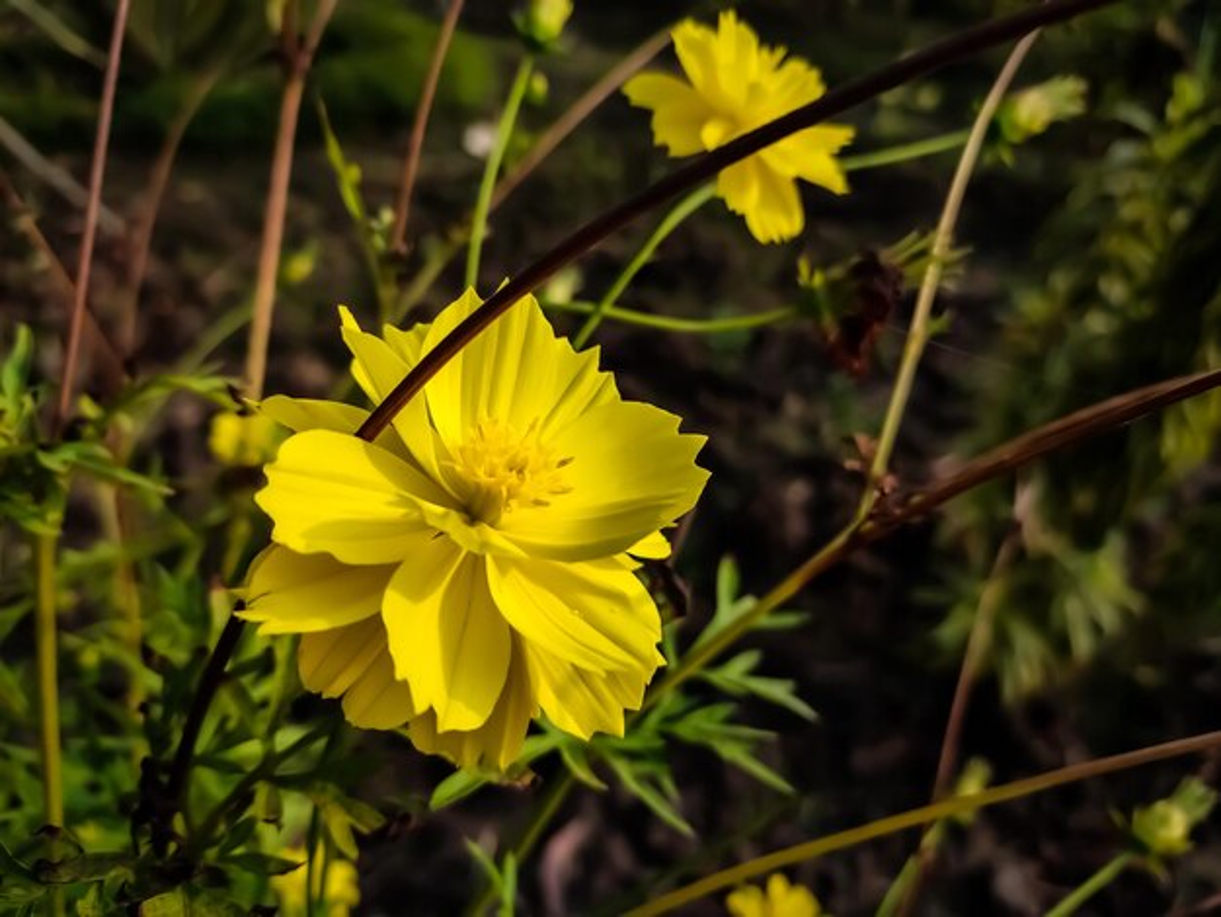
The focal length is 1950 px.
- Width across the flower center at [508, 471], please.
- 1.2 cm.
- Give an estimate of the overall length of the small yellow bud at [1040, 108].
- 1.4 cm.
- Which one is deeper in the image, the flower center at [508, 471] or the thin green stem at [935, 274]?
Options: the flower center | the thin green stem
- the thin green stem
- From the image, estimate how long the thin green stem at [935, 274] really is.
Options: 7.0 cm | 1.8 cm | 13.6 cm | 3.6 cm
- 7.0 cm
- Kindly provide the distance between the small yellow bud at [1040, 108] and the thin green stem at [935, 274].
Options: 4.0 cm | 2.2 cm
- 4.0 cm
